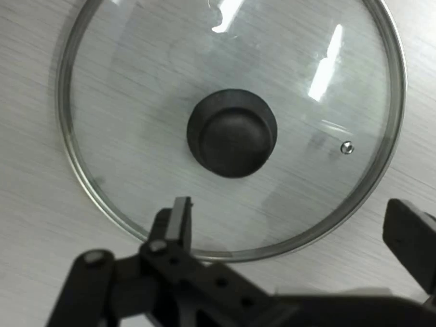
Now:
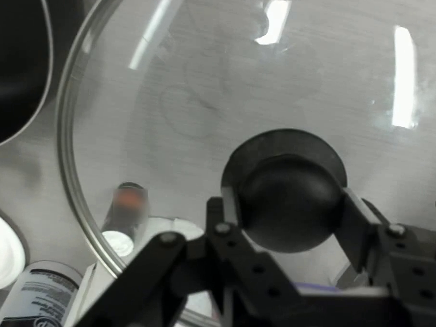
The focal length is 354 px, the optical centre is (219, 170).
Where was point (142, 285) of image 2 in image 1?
on the gripper
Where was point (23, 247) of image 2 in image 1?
out of view
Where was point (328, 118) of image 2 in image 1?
hidden
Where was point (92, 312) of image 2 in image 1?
on the gripper
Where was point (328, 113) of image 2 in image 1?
hidden
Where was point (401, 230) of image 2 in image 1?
on the gripper
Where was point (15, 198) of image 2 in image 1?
out of view
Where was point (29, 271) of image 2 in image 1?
out of view
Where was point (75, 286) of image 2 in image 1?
out of view
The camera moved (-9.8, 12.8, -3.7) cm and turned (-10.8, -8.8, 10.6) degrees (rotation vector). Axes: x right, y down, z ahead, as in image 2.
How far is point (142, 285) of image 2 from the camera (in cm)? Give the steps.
Same point in image 1: it moves with the camera, so can't triangulate
Depth ≈ 9.6 cm
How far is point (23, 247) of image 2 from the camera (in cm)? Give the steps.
Same point in image 1: out of view, so can't triangulate
Depth ≈ 53.9 cm
